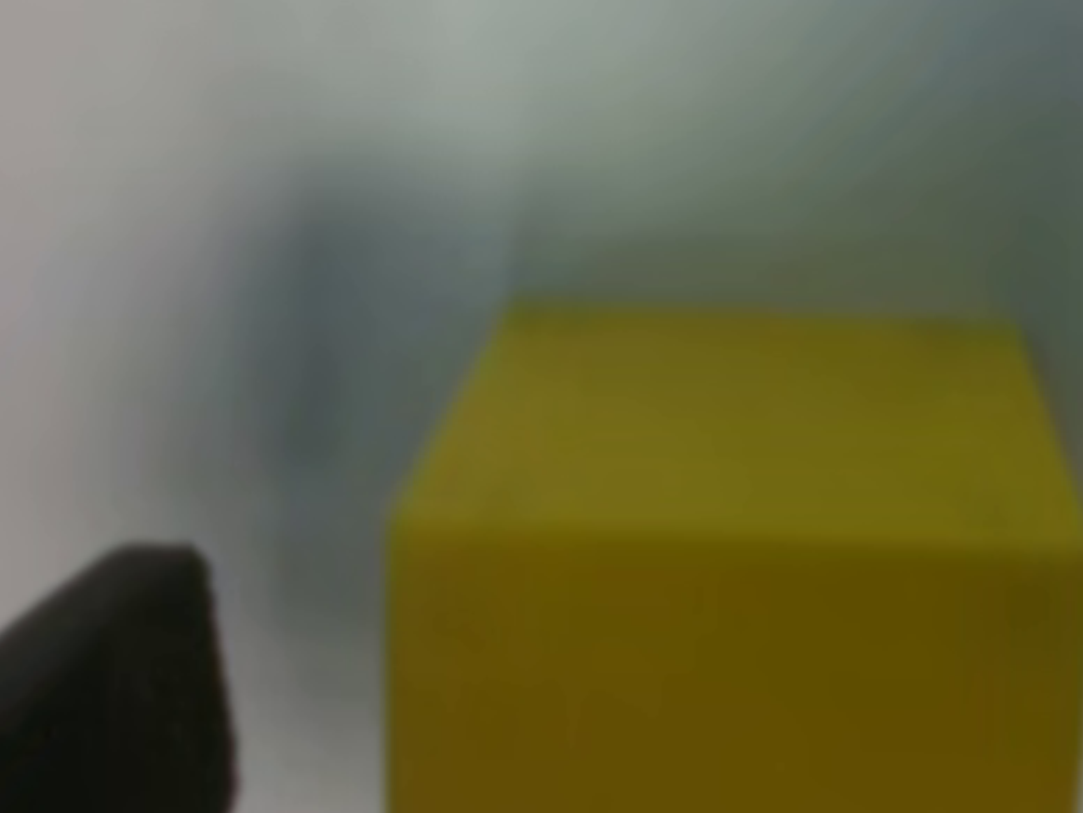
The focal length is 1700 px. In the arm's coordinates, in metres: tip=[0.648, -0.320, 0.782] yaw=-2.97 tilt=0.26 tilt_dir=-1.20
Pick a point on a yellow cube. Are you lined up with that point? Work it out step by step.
Yellow cube: pixel (746, 571)
Spot straight below the gripper: (811, 604)
Error right in the picture ≈ -0.004 m
Error up in the picture ≈ 0.014 m
Picture right, in the arm's axes = (cos(yaw), sin(yaw)) = (cos(-2.97), sin(-2.97)) = (-0.985, -0.171)
Picture up, in the arm's axes = (-sin(yaw), cos(yaw)) = (0.171, -0.985)
Move = error right × picture right + error up × picture up = -0.004 × (-0.985, -0.171) + 0.014 × (0.171, -0.985) = (0.006, -0.013) m
Goal = tip + move = (0.648, -0.320) + (0.006, -0.013) = (0.654, -0.333) m
Length of the move = √(0.006² + (-0.013)²) = 0.014 m
Lined up (within 0.02 m)? 0.014 < 0.02, so yes
